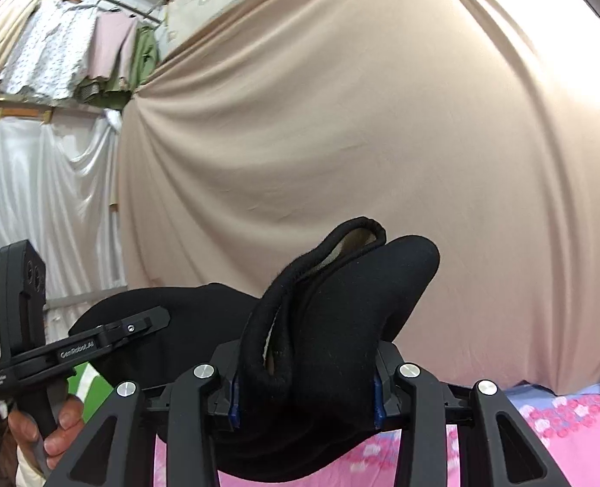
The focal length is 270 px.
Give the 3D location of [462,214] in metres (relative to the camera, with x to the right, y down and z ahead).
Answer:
(0.284, -0.053, 0.406)

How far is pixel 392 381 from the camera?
0.250 ft

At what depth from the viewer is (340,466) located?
415 mm

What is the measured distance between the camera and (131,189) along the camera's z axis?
2.912 ft

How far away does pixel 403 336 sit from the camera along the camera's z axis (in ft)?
1.546

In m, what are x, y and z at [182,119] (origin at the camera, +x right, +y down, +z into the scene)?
(-0.347, -0.370, 0.674)

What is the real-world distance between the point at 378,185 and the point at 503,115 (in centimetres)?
29.9

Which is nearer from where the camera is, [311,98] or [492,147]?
[492,147]

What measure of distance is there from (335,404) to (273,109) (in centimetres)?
57.0

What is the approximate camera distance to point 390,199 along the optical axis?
0.450m

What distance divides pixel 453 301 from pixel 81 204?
1.247 metres

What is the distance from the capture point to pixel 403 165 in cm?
43.4

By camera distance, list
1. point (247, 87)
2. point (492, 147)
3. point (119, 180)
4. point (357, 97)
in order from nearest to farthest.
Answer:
point (492, 147), point (357, 97), point (247, 87), point (119, 180)

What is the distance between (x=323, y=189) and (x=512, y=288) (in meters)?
0.419

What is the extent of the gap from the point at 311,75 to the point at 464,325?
0.588 m

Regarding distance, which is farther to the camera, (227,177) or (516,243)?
(227,177)

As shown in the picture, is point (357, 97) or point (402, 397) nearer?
point (402, 397)

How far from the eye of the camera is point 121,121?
92.7 cm

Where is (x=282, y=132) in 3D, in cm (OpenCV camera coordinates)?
(-3.7, -22.8, 51.7)

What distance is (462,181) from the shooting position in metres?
0.399

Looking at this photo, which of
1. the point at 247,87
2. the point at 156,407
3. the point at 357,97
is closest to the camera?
the point at 156,407

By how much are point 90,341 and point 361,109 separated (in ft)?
1.679

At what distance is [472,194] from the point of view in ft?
1.294
